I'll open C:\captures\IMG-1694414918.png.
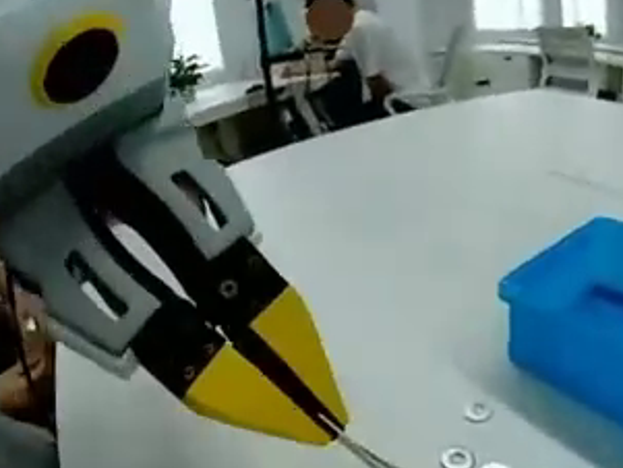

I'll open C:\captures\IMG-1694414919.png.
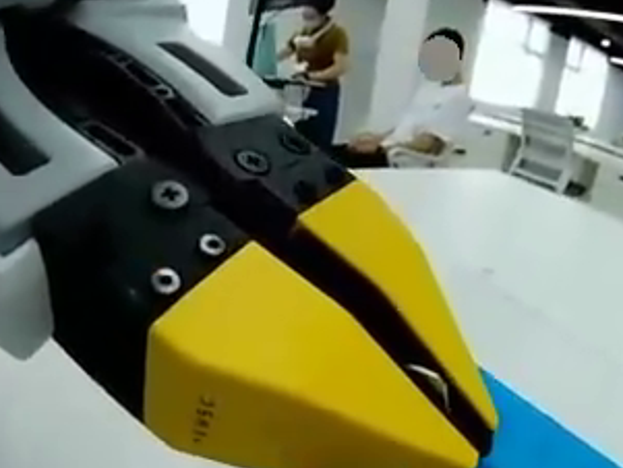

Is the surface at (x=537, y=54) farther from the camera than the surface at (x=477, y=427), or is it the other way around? surface at (x=537, y=54)
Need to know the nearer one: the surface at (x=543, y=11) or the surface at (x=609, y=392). surface at (x=609, y=392)
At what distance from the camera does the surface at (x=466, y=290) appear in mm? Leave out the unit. 420
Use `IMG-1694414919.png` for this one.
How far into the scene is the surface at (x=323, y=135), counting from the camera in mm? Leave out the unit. 2580
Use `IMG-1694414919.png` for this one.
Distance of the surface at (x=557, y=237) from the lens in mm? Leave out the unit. 612
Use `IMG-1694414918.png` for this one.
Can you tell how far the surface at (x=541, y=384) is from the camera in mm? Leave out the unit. 207
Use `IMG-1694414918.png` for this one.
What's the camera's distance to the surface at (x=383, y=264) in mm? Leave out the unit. 360
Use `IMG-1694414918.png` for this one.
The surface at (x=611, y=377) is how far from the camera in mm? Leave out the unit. 162
